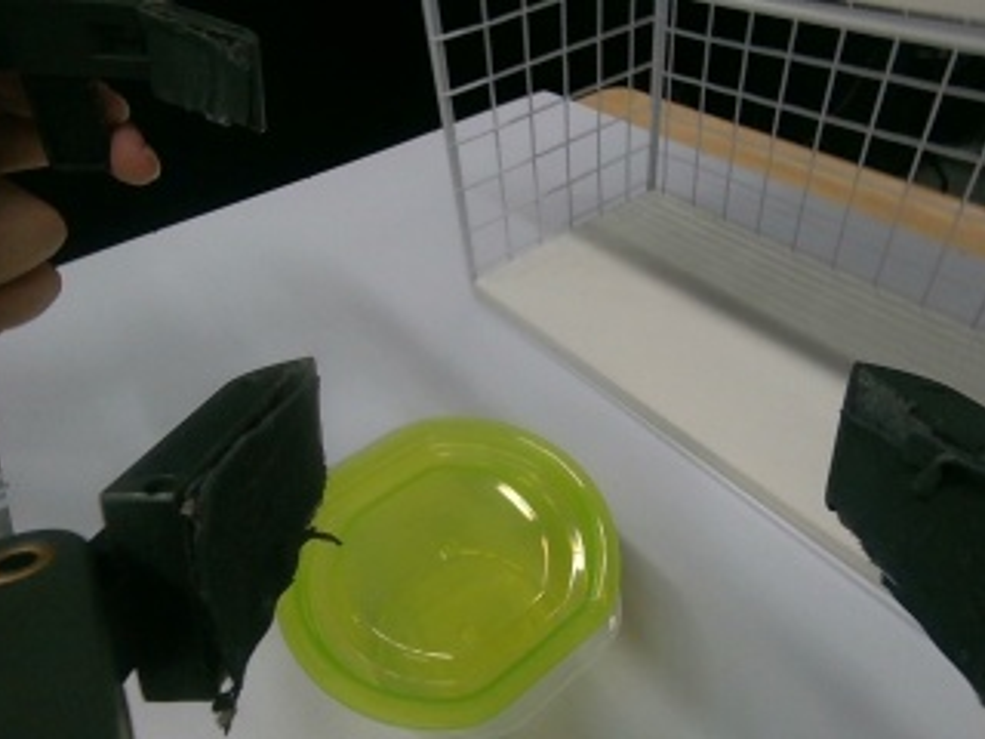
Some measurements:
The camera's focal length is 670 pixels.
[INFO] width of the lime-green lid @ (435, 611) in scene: 10 cm.
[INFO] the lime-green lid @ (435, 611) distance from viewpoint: 20 cm.
